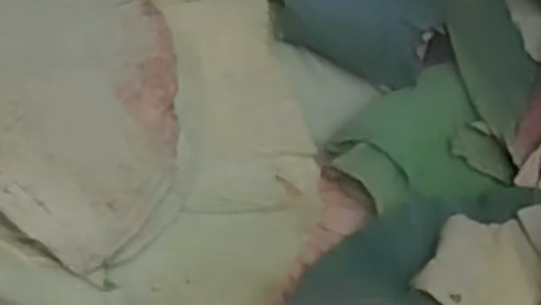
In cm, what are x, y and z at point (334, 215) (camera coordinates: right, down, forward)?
(6.1, 6.0, 88.9)

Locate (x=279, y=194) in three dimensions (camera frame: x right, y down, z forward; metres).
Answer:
(0.006, 0.029, 0.643)

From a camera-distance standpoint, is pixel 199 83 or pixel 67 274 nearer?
pixel 67 274

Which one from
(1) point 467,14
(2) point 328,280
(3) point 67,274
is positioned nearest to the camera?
(3) point 67,274

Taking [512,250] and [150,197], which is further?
[512,250]

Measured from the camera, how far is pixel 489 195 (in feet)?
2.978

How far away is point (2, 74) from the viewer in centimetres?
62.3

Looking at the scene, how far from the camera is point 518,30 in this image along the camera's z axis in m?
1.098

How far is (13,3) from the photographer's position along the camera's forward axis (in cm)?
66.9

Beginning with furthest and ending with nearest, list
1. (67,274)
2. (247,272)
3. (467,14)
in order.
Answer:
(467,14), (247,272), (67,274)

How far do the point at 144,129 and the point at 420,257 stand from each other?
34.0cm

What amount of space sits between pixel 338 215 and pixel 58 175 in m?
0.381

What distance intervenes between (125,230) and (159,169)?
0.051 m

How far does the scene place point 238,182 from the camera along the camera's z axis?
0.630 m

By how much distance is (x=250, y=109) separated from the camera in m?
0.662

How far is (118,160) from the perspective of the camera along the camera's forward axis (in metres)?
0.595

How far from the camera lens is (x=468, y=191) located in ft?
2.954

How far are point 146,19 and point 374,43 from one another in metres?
0.356

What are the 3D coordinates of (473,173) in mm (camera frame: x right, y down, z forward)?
(202, 21, 921)

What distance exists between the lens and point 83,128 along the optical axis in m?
0.601

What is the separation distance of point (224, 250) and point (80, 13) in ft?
0.671

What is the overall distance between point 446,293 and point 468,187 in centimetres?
12.0

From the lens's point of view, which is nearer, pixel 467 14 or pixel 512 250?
pixel 512 250
